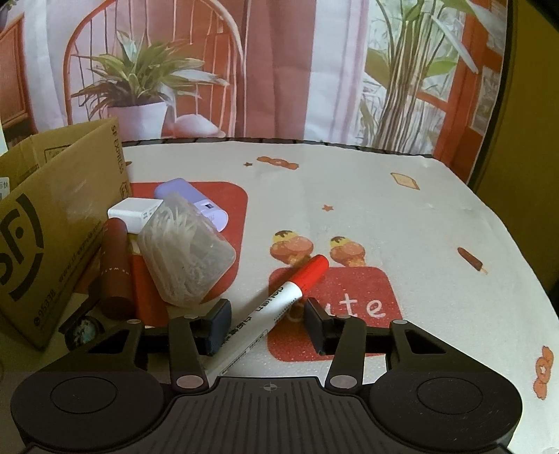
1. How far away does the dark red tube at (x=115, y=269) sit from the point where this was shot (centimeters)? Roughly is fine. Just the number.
15
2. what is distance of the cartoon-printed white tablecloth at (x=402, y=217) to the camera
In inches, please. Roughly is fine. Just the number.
10
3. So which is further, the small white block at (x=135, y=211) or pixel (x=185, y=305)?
small white block at (x=135, y=211)
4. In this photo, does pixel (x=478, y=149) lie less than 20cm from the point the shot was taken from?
No
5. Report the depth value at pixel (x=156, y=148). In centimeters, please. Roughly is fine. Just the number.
40
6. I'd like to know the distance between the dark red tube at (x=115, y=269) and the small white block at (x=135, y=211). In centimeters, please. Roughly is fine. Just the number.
8
